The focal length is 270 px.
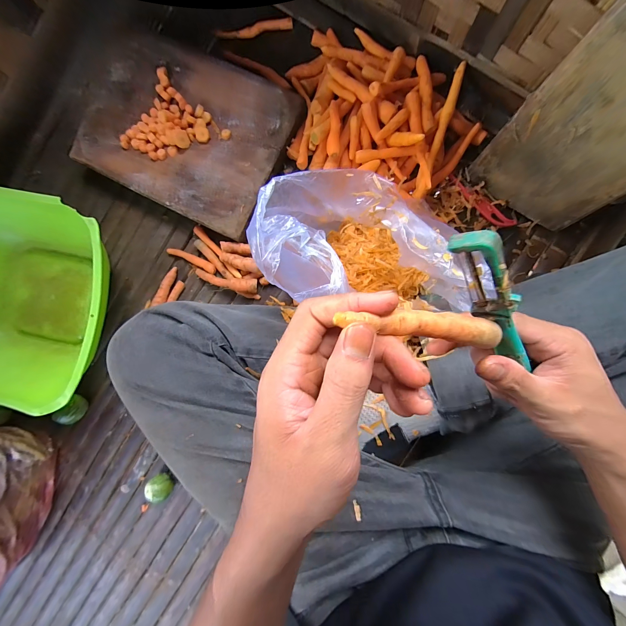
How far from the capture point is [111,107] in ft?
1.33

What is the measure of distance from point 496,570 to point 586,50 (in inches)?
18.24

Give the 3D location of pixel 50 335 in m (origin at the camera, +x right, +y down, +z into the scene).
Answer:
(-0.427, 0.036, 0.443)

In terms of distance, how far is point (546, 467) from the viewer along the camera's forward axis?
268 millimetres

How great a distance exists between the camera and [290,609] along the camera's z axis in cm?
29.0

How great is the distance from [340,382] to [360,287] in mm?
260

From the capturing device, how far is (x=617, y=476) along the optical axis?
18.8 centimetres

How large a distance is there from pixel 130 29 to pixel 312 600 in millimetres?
765

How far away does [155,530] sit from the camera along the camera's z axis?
450 mm

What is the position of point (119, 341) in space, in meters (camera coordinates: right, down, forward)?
(-0.196, 0.029, 0.278)

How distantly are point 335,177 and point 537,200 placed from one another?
1.020ft

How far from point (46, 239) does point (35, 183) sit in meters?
0.10

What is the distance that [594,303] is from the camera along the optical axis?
0.835ft

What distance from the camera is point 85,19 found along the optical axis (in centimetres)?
40.2

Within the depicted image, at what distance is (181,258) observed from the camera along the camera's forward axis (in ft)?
1.43

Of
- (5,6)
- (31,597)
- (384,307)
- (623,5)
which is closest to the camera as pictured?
(384,307)

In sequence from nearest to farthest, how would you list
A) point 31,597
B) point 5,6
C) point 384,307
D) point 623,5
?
point 384,307
point 623,5
point 5,6
point 31,597

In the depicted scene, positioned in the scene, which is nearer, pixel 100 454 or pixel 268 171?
pixel 268 171

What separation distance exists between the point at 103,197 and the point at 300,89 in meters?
0.36

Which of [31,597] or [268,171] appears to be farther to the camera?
[31,597]

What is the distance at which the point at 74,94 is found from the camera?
1.429 feet

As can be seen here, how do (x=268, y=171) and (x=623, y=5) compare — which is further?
(x=268, y=171)

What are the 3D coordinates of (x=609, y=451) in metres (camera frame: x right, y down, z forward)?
(0.198, 0.092, 0.182)
